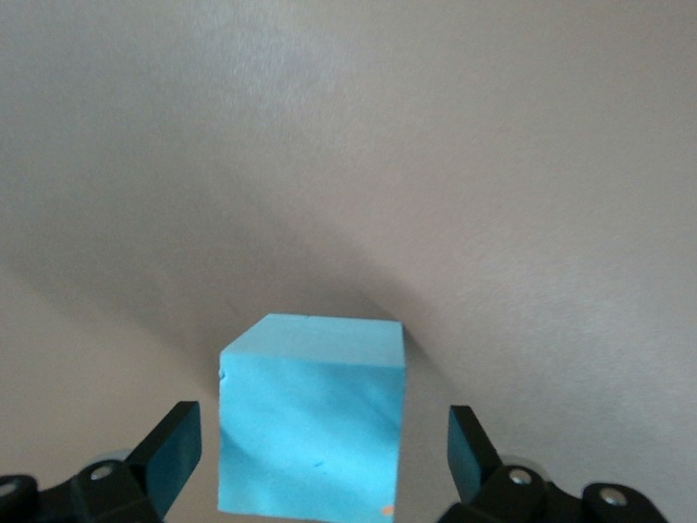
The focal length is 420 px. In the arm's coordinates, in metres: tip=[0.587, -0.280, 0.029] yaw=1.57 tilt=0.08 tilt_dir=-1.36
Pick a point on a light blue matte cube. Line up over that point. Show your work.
Light blue matte cube: at (309, 413)
Spot straight below the gripper: (325, 425)
Gap right in the image ≈ -0.001 m
Gap up in the image ≈ 0.017 m
Image right, in the arm's axes = (cos(yaw), sin(yaw)) = (cos(1.57), sin(1.57)) = (0.001, 1.000)
Image up, in the arm's axes = (-sin(yaw), cos(yaw)) = (-1.000, 0.001)
Move = gap right · image right + gap up · image up = -0.001 · (0.001, 1.000) + 0.017 · (-1.000, 0.001) = (-0.017, -0.001) m
Target = tip + move = (0.587, -0.280) + (-0.017, -0.001) = (0.570, -0.281) m
Distance to move = √((-0.017)² + (-0.001)²) = 0.017 m
Lined up before the move (within 0.02 m)? 0.017 < 0.02, so yes
